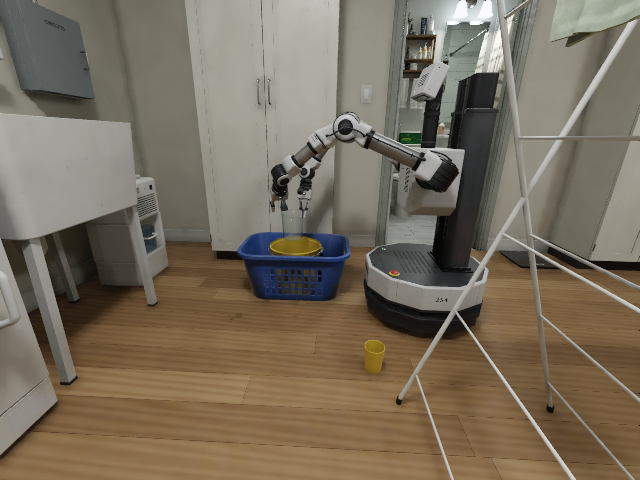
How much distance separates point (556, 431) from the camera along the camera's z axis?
0.88m

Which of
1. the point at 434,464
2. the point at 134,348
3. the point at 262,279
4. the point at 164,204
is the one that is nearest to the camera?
the point at 434,464

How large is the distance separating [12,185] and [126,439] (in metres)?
0.77

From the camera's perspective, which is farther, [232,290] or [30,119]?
[232,290]

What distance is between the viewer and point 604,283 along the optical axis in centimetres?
180.8

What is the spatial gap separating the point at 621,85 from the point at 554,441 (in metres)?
2.05

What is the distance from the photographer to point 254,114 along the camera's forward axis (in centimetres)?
168.7

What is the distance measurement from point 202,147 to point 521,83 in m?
2.08

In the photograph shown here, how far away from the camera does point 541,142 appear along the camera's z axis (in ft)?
6.71

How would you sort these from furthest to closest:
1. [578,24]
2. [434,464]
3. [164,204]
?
[164,204]
[434,464]
[578,24]

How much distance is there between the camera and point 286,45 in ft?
5.15

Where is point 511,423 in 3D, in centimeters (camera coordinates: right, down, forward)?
(58.5, 56.0, 90.0)

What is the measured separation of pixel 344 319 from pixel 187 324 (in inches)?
28.50

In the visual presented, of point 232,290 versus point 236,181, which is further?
point 236,181

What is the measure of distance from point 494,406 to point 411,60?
3.33 meters

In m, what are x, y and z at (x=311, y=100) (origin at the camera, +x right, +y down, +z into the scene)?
(-0.048, -0.780, 1.650)

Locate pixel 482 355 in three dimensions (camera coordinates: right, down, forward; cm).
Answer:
(65.2, 46.4, 118.4)

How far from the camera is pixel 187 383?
1.03 m

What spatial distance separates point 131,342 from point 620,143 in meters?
2.78

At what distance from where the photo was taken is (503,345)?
1244 millimetres

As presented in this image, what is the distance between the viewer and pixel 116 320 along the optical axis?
1.37 meters

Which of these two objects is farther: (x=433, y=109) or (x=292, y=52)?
(x=292, y=52)

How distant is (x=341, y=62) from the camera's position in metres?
1.94
